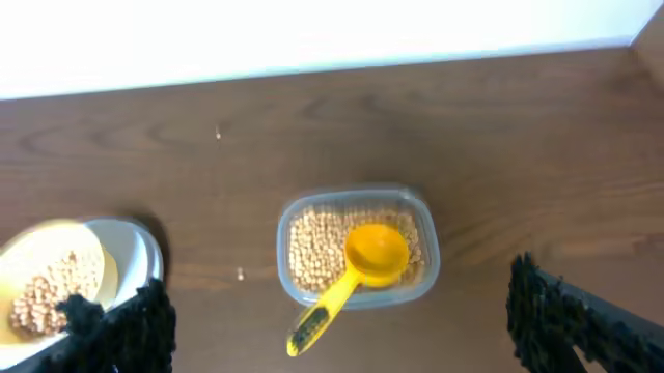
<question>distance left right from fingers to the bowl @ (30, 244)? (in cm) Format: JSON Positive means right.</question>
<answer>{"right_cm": -31.2}</answer>
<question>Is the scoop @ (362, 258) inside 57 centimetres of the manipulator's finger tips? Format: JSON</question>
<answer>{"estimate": true}</answer>
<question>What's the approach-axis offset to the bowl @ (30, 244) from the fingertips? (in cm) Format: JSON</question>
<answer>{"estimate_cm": 21.6}</answer>
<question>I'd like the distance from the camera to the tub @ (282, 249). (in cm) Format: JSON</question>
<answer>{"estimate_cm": 34.3}</answer>
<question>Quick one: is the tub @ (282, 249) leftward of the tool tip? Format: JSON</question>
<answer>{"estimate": true}</answer>
